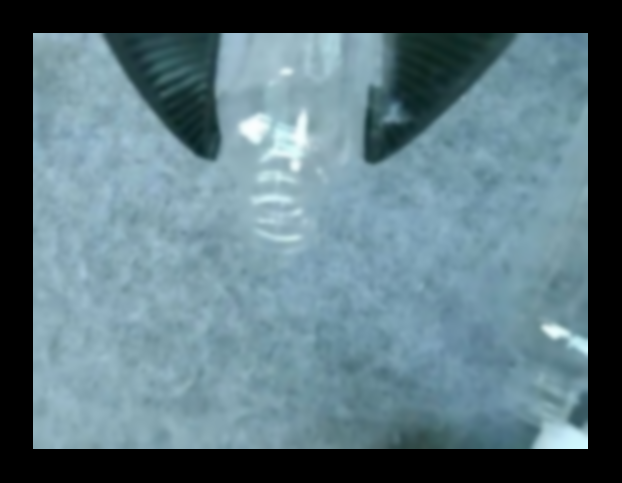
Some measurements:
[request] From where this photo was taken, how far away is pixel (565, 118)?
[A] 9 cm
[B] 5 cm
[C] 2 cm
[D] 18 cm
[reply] D
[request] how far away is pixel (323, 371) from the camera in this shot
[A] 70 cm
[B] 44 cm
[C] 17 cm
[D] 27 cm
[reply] C
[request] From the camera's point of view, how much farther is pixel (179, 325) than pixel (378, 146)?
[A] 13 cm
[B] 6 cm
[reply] B
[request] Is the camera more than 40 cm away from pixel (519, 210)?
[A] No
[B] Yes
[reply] A
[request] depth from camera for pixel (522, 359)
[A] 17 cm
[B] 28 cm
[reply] A
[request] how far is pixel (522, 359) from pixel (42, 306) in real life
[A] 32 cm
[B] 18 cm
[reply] B
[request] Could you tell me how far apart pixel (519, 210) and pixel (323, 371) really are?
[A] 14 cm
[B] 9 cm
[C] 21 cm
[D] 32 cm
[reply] B
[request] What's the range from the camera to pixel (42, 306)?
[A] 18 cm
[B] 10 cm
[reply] A
